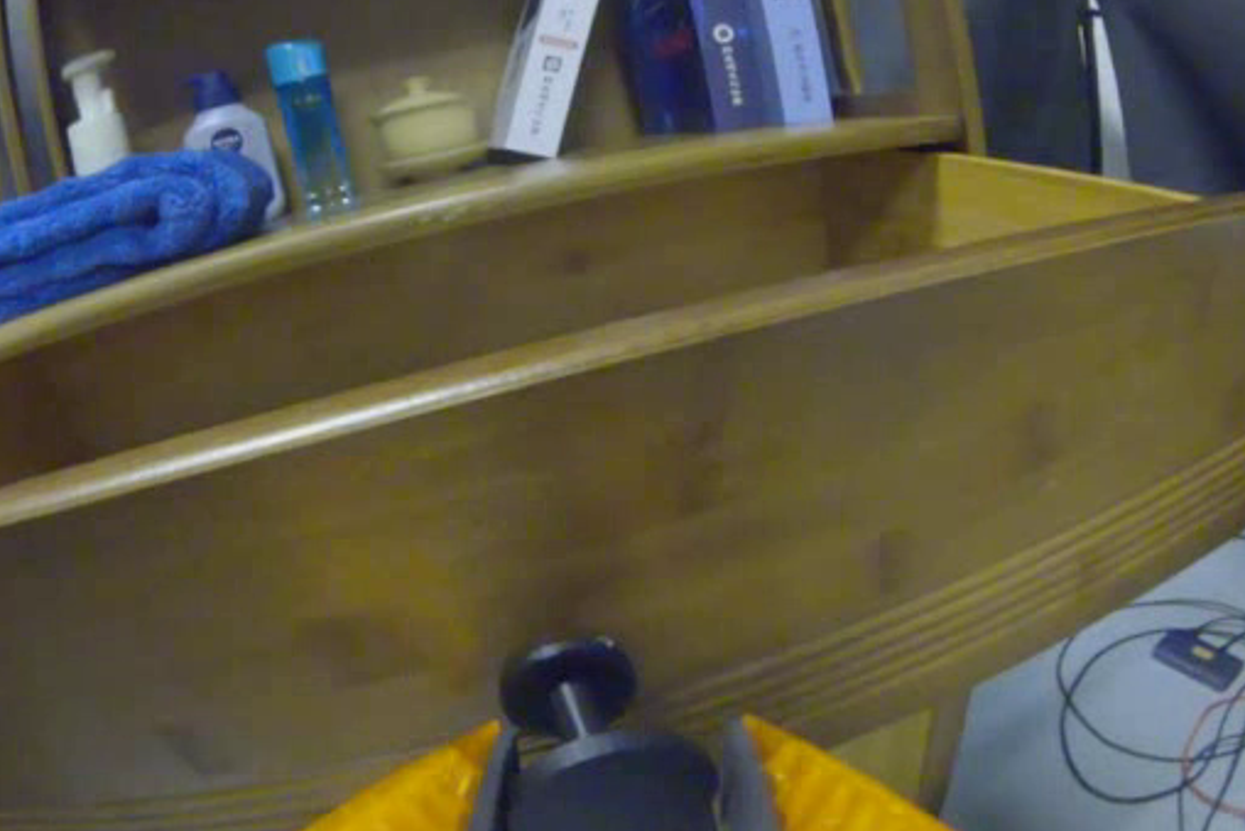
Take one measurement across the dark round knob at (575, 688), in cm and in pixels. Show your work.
True size: about 2.5 cm
Edge pixels: (500, 699), (636, 680)
Apparent size = sqrt((636 - 500)^2 + (699 - 680)^2) = 137 px
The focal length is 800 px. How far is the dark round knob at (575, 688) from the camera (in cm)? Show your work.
Distance = focal length * true size / apparent size = 800 * 2.5 / 137 = 14.6 cm
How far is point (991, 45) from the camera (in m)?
0.775
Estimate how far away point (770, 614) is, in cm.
15.1
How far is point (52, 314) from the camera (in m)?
0.274
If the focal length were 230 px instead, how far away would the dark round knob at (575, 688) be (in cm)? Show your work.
Distance = focal length * true size / apparent size = 230 * 2.5 / 137 = 4.2 cm
